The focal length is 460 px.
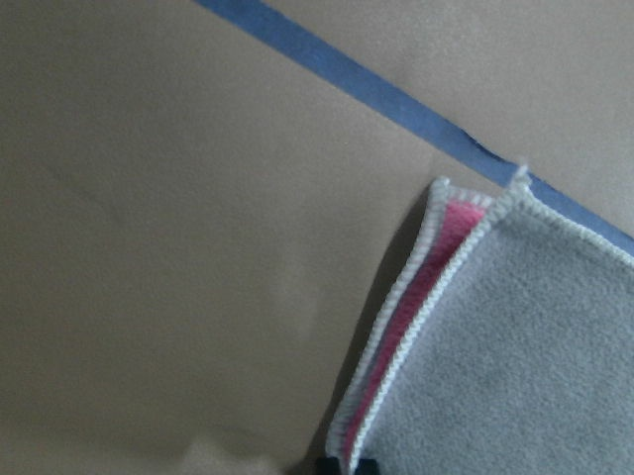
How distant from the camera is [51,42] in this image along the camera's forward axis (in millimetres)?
118

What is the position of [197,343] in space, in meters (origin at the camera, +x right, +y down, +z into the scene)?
(-0.036, 0.031, 0.138)

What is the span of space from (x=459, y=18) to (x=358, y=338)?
11.3 cm

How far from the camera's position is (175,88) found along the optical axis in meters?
0.129

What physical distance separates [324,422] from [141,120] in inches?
4.37

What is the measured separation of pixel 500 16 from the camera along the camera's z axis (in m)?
0.160

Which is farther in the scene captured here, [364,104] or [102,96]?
[364,104]

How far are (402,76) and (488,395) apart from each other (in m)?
0.116

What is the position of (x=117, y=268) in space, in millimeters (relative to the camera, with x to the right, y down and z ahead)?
(-56, 8, 129)

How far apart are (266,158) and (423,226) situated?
5.7cm

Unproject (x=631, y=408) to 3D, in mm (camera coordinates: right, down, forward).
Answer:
(131, 70, 190)

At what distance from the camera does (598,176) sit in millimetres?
182

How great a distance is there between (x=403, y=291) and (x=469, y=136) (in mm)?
59

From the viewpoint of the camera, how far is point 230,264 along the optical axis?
0.456 feet

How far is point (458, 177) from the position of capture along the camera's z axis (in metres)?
0.161

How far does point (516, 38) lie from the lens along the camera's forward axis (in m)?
0.163

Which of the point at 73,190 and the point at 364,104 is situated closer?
the point at 73,190

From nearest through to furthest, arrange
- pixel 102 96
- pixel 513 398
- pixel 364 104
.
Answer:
pixel 102 96 → pixel 364 104 → pixel 513 398

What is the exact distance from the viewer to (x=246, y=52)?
134 millimetres

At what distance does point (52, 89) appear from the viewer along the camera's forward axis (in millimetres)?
119

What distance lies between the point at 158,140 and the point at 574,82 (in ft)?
0.496

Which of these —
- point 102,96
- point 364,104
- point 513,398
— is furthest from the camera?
point 513,398
